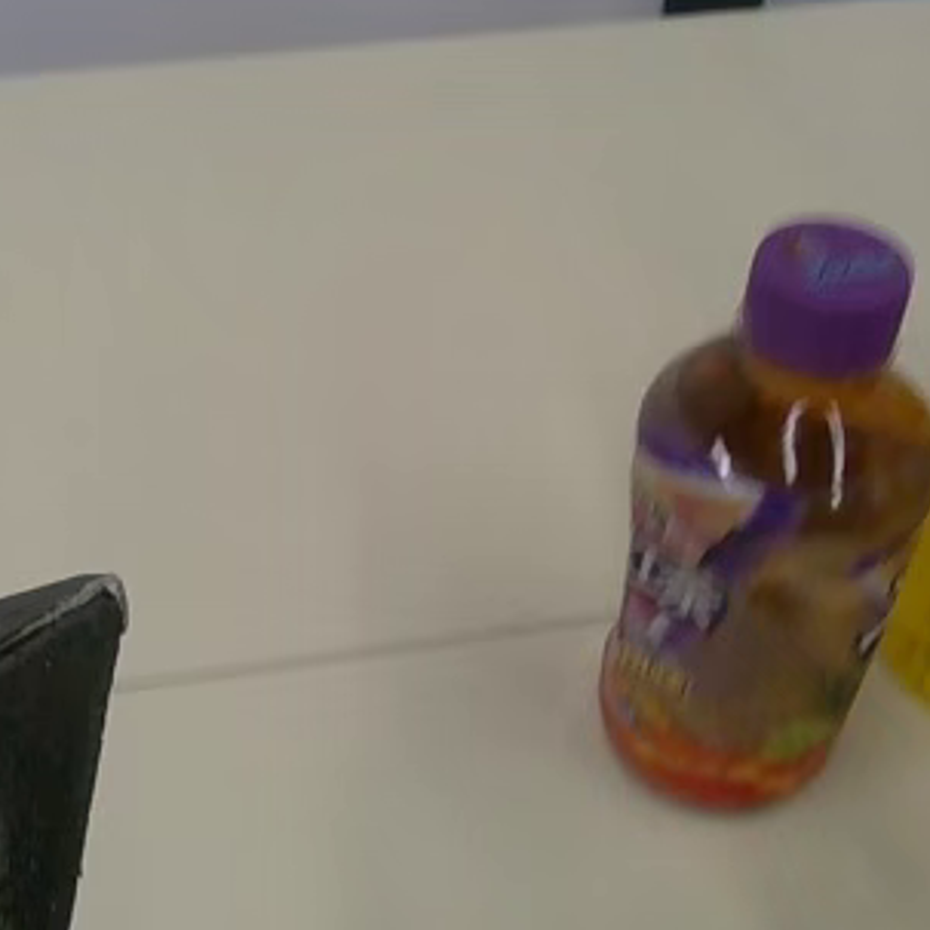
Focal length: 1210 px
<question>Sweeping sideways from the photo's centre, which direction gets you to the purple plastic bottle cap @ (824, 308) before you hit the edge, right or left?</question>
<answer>right</answer>
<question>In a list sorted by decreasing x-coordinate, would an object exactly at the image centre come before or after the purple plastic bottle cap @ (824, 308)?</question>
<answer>after</answer>
